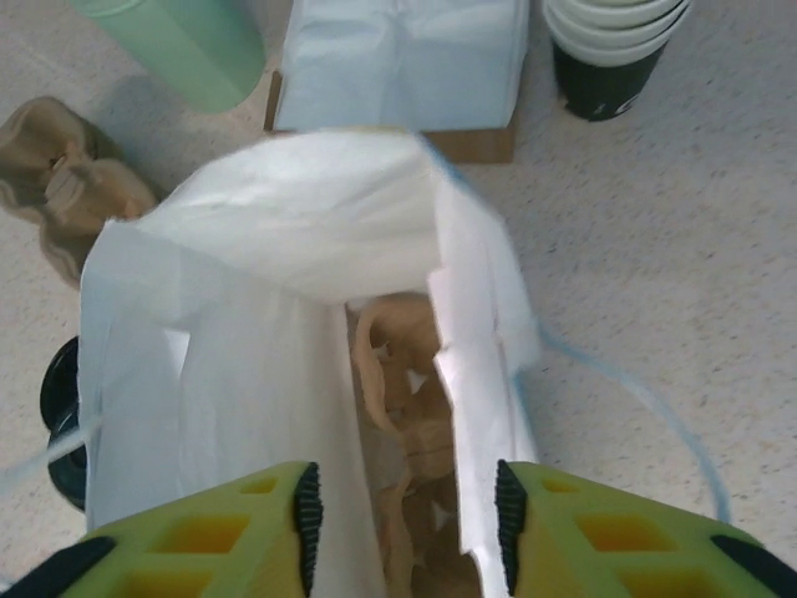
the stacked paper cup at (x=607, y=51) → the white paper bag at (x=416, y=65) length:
16 centimetres
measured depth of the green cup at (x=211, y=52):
44 centimetres
